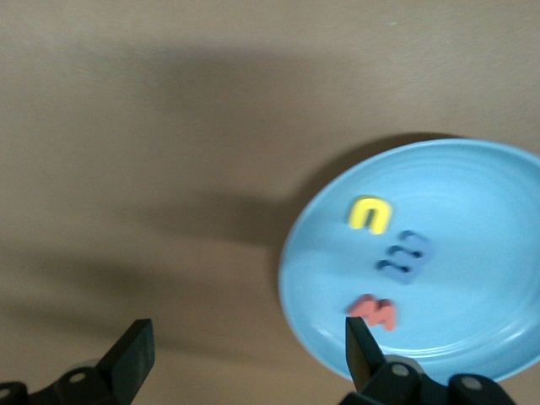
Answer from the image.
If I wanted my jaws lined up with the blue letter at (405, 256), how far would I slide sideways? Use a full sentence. Lining my fingers up with the blue letter at (405, 256) takes a sideways move of 10.4 cm right.
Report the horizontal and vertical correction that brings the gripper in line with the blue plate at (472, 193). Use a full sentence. For the TCP to aim directly at the blue plate at (472, 193), the required in-plane correction is 14.1 cm right and 6.1 cm up.
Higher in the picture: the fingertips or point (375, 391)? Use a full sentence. In the picture, the fingertips appear higher than point (375, 391).
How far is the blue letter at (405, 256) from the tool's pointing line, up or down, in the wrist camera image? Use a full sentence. Seen from the wrist camera, the blue letter at (405, 256) sits off the gripper axis vertically, at 1.6 cm up.
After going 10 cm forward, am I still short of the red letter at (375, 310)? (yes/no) no
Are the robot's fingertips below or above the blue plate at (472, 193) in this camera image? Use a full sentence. The robot's fingertips appear below the blue plate at (472, 193) in the camera image.
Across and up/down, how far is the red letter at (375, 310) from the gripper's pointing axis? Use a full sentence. Aligning the claw with the red letter at (375, 310) in the gripper's frame takes 8.9 cm right and 3.0 cm down.
